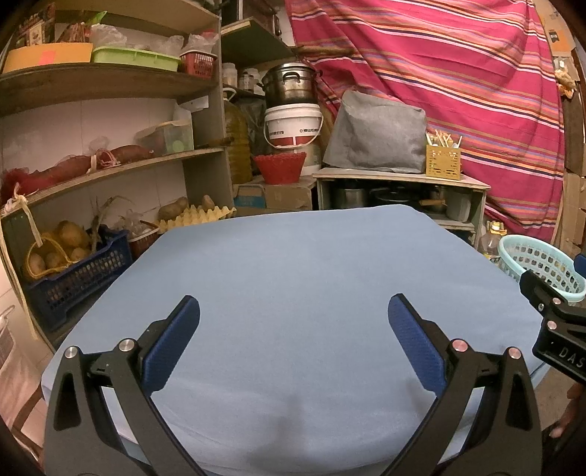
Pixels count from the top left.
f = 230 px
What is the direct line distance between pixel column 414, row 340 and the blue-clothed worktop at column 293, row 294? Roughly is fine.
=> Straight line: 10 inches.
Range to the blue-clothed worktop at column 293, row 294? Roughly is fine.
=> 12 inches, roughly.
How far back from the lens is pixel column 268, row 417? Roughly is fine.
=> Maybe 6 inches.
